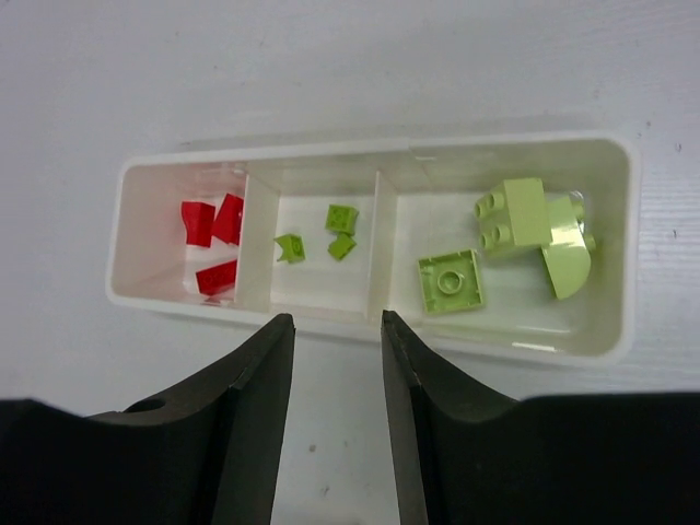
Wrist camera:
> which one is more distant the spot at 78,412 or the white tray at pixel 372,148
the spot at 78,412
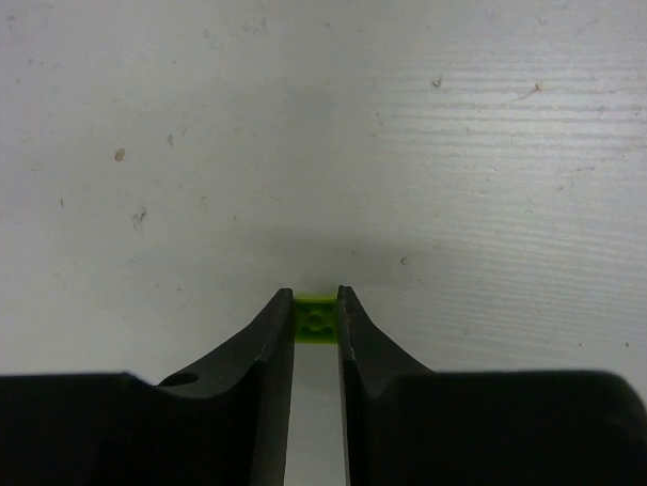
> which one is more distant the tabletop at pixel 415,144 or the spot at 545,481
the tabletop at pixel 415,144
